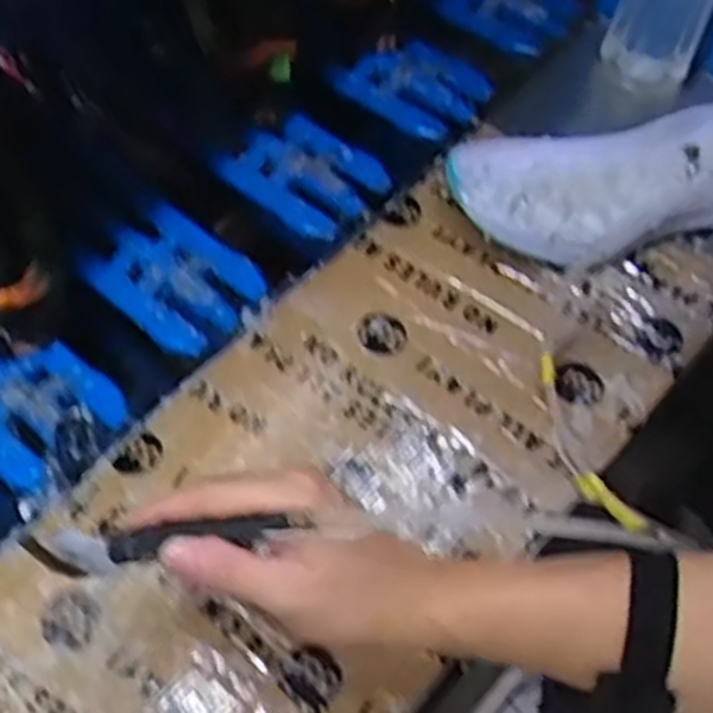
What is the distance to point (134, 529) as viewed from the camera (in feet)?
1.537

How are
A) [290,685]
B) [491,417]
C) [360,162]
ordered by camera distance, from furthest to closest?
[360,162]
[491,417]
[290,685]

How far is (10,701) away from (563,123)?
641 millimetres

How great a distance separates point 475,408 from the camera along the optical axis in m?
0.637

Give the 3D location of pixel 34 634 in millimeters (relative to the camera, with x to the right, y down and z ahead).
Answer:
(-185, 158, 545)

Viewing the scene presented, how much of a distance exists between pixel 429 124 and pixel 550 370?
286mm

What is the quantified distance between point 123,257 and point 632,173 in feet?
1.273

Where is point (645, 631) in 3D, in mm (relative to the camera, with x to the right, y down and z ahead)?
(134, 128, 459)

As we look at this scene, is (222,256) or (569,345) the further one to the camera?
(222,256)

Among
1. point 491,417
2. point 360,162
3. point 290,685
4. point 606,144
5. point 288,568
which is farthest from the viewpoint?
point 360,162

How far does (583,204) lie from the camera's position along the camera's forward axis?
70.6 centimetres

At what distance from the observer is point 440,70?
0.868 metres

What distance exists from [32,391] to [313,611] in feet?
1.037

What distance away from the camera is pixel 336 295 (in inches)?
26.55

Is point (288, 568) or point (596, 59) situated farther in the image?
point (596, 59)

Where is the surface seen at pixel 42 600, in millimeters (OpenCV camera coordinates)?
(-183, 141, 554)

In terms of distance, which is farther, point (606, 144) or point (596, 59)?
point (596, 59)

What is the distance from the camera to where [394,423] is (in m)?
0.625

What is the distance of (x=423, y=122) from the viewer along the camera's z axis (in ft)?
2.697

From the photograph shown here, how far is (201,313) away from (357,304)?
12.1 cm

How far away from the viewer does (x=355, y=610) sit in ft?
1.459

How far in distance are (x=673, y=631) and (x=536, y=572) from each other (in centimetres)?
6.7

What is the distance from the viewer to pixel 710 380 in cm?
81.3
